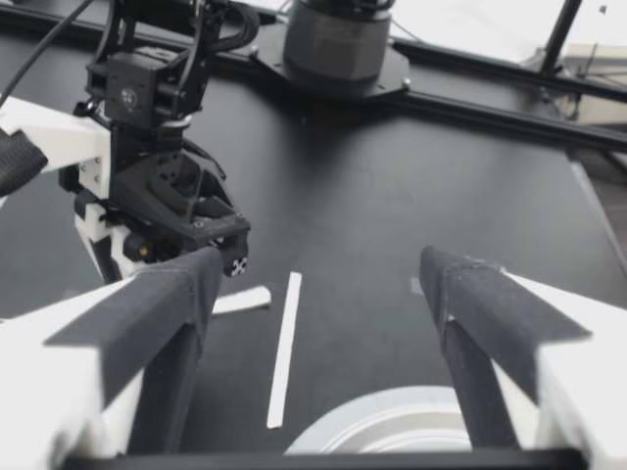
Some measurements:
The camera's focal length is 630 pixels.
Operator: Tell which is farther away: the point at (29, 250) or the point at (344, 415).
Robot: The point at (29, 250)
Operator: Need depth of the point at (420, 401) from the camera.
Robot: 0.371 m
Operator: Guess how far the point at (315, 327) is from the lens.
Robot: 0.411 m
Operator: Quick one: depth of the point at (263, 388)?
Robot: 0.365 m
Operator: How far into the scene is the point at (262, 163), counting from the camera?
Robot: 0.551 m
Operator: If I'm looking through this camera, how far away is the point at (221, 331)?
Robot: 0.393 m
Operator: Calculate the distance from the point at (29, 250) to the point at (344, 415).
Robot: 0.237 m
